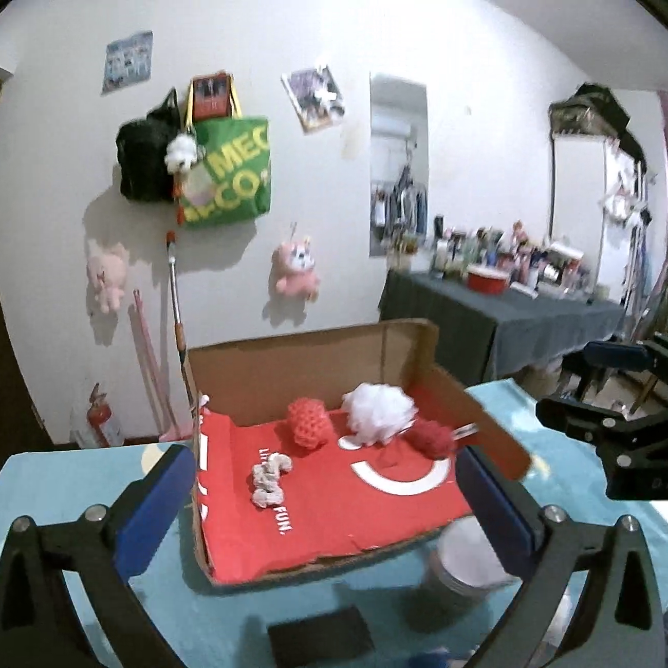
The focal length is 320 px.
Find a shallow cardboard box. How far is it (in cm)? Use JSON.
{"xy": [303, 370], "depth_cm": 44.3}
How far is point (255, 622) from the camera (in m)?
0.20
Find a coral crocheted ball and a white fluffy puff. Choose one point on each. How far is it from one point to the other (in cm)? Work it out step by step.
Coral crocheted ball: pixel (307, 421), depth: about 39.1 cm
White fluffy puff: pixel (378, 411), depth: about 40.5 cm
Difference in the image plane: about 9.2 cm
Depth difference = 40.5 - 39.1 = 1.4 cm
Straight-line distance = sqrt(difference in the image plane^2 + depth difference^2) = sqrt(9.2^2 + 1.4^2) = 9.3 cm
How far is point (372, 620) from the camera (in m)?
0.20
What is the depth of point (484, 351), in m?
0.84
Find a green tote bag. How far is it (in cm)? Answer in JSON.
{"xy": [230, 170], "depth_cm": 82.7}
